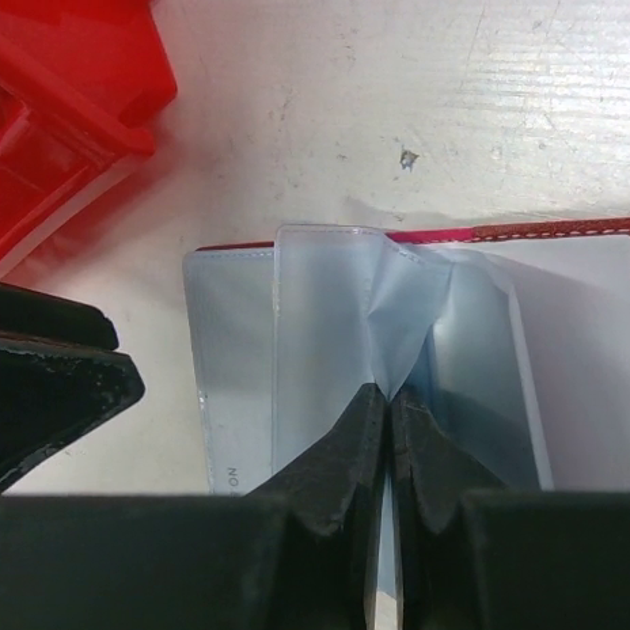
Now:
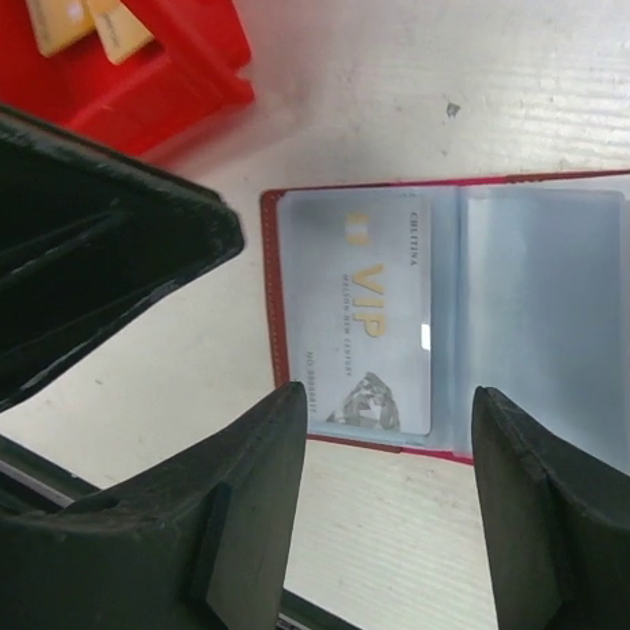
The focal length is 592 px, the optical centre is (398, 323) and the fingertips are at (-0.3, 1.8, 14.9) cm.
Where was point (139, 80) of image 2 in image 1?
[15, 135]
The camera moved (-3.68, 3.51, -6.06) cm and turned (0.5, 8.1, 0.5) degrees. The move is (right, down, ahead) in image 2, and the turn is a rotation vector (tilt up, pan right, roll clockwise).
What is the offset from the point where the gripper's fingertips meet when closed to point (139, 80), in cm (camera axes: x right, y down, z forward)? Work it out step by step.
Same point in image 1: (15, 135)
Lens distortion: small
With the camera's turn undone = (15, 135) rotated by (-0.5, -8.1, -0.5) degrees = (-117, 124)
Parallax in x = -117 - 139 = -256 px
Pixels from centre = -117 - 398 = -515 px
Depth = (focal length * move right - pixels from centre * move ahead) / parallax = (592 * (-3.68) - (-515) * (-6.06)) / (-256) = (-2178.56 - 3120.9) / (-256) = -5299.46 / (-256) = 20.7 cm
Right of the camera ~ -9.2 cm
Down from the camera ~ -8.6 cm
Offset = (right, down, depth) - fingertips = (-9.2, -8.6, 20.7) - (-0.3, 1.8, 14.9) = (-8.9, -10.4, 5.8) cm
Would the fingertips close on that exact spot? no
